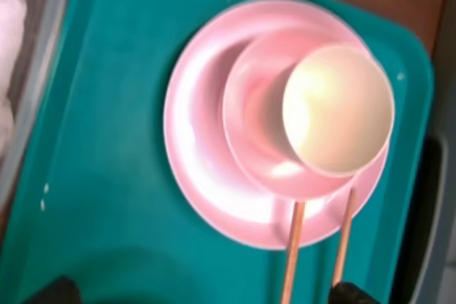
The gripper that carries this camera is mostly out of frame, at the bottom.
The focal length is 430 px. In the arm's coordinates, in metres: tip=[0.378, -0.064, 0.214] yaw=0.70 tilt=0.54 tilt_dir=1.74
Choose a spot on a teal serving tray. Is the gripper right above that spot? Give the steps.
Teal serving tray: pixel (107, 229)
Going straight down, the gripper lands at: (116, 195)
Offset right in the image ≈ -0.007 m
Offset up in the image ≈ -0.024 m
Image right, in the arm's axes = (cos(yaw), sin(yaw)) = (cos(0.70), sin(0.70)) = (0.765, 0.644)
Image up, in the arm's axes = (-sin(yaw), cos(yaw)) = (-0.644, 0.765)
Move = offset right * image right + offset up * image up = -0.007 * (0.765, 0.644) + (-0.024) * (-0.644, 0.765) = (0.010, -0.023) m
Goal = tip + move = (0.378, -0.064) + (0.010, -0.023) = (0.388, -0.087) m
Length of the move = sqrt(0.010^2 + (-0.023)^2) = 0.025 m
Lined up (within 0.02 m)? 0.025 >= 0.02, so no
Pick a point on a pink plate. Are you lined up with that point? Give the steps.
Pink plate: pixel (245, 211)
Going straight down, the gripper lands at: (116, 195)
Offset right in the image ≈ 0.095 m
Offset up in the image ≈ -0.013 m
Image right, in the arm's axes = (cos(yaw), sin(yaw)) = (cos(0.70), sin(0.70)) = (0.765, 0.644)
Image up, in the arm's axes = (-sin(yaw), cos(yaw)) = (-0.644, 0.765)
Move = offset right * image right + offset up * image up = 0.095 * (0.765, 0.644) + (-0.013) * (-0.644, 0.765) = (0.081, 0.051) m
Goal = tip + move = (0.378, -0.064) + (0.081, 0.051) = (0.459, -0.013) m
Length of the move = sqrt(0.081^2 + 0.051^2) = 0.096 m
Lined up (within 0.02 m)? 0.096 >= 0.02, so no
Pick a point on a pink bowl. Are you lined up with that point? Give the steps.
Pink bowl: pixel (276, 51)
Going straight down, the gripper lands at: (116, 195)
Offset right in the image ≈ 0.103 m
Offset up in the image ≈ 0.101 m
Image right, in the arm's axes = (cos(yaw), sin(yaw)) = (cos(0.70), sin(0.70)) = (0.765, 0.644)
Image up, in the arm's axes = (-sin(yaw), cos(yaw)) = (-0.644, 0.765)
Move = offset right * image right + offset up * image up = 0.103 * (0.765, 0.644) + 0.101 * (-0.644, 0.765) = (0.014, 0.144) m
Goal = tip + move = (0.378, -0.064) + (0.014, 0.144) = (0.392, 0.080) m
Length of the move = sqrt(0.014^2 + 0.144^2) = 0.145 m
Lined up (within 0.02 m)? 0.145 >= 0.02, so no
